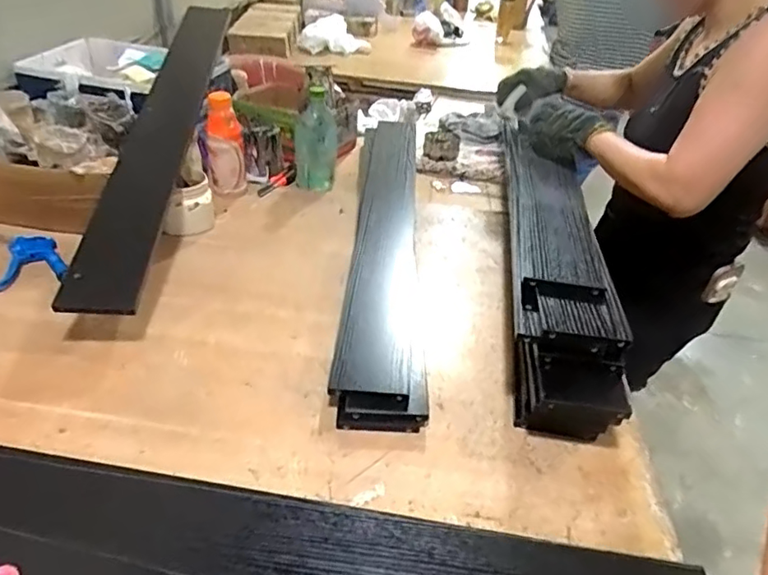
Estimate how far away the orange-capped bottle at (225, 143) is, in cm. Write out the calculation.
Edges: (220, 90), (229, 195)
Actual size ≈ 20.4 cm
Apparent size = √((229 - 220)² + (195 - 90)²) = 105 px
Focal length ≈ 550 px
Depth = focal length × actual size / apparent size = 550 × 20.4 / 105 = 106.9 cm
